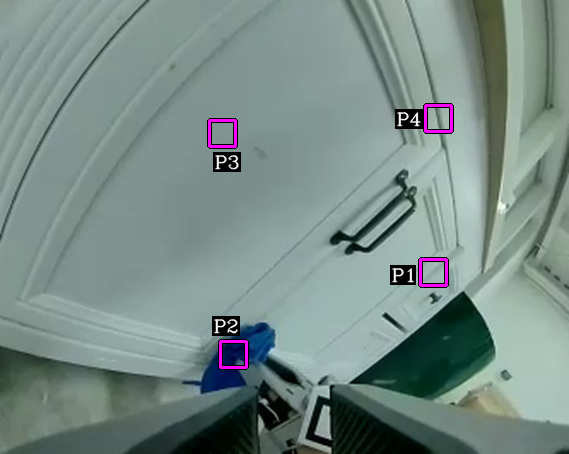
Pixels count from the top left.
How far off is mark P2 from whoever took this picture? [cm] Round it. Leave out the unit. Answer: 32
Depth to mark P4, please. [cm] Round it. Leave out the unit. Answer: 26
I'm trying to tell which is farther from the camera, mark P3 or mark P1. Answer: mark P1
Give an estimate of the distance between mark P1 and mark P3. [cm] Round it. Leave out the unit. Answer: 51
